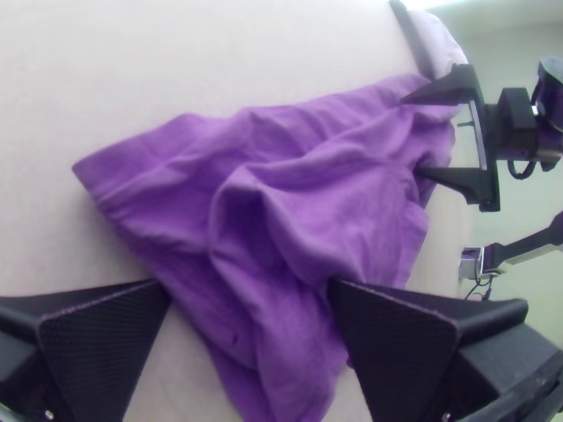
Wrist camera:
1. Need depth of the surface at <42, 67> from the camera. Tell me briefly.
Looking through the camera, the surface at <42, 67> is about 6.1 cm away.
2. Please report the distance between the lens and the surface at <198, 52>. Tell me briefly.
The z-distance from the camera to the surface at <198, 52> is 10.8 cm.
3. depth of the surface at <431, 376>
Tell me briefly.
The estimated depth of the surface at <431, 376> from the camera is 4.9 cm.
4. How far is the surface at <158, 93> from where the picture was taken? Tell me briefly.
The range from the camera to the surface at <158, 93> is 9.6 cm.
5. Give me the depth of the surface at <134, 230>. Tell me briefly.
The camera sees the surface at <134, 230> at a depth of 8.1 cm.
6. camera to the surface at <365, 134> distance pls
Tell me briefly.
The surface at <365, 134> appears at a camera distance of 15.9 cm.
